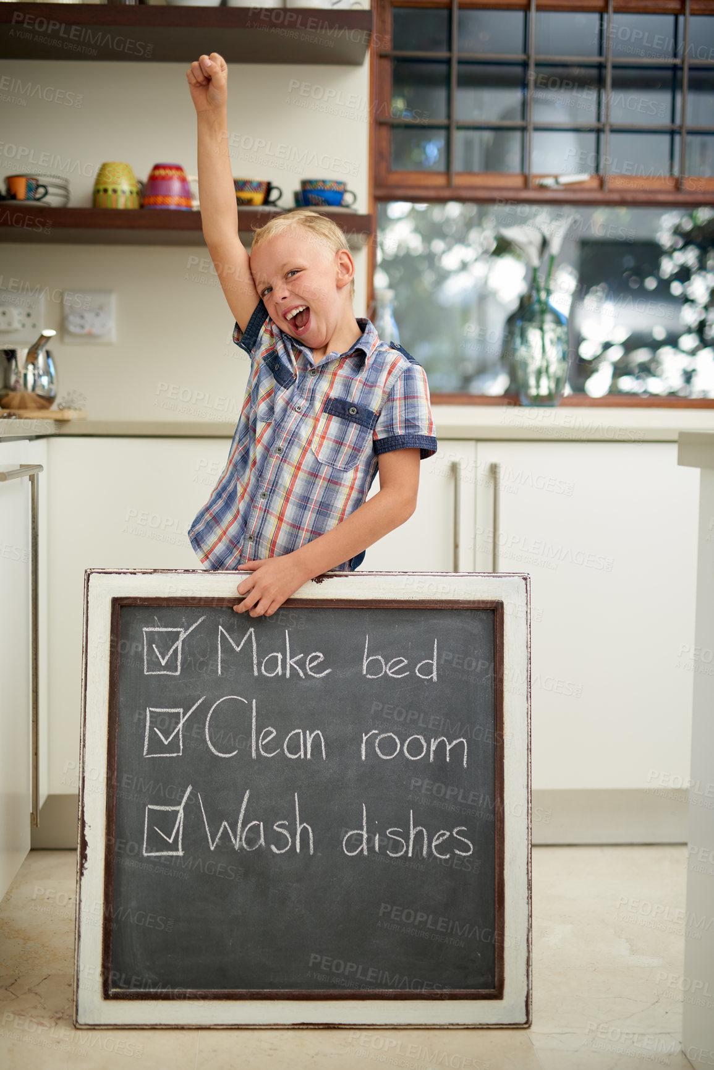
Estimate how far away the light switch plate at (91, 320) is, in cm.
224.4
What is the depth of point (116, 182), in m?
2.08
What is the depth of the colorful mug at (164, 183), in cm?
206.4
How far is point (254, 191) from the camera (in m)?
2.06
